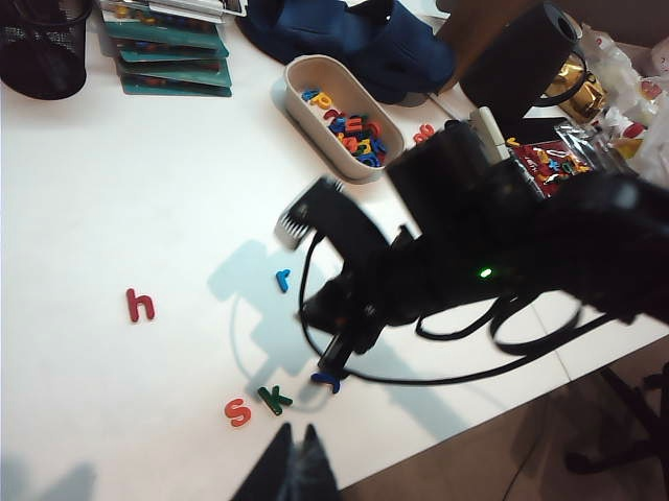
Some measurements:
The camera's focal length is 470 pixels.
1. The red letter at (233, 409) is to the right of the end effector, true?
nope
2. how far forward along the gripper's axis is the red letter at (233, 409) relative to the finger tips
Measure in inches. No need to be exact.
10
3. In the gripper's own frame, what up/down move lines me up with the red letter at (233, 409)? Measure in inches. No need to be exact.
down: 10
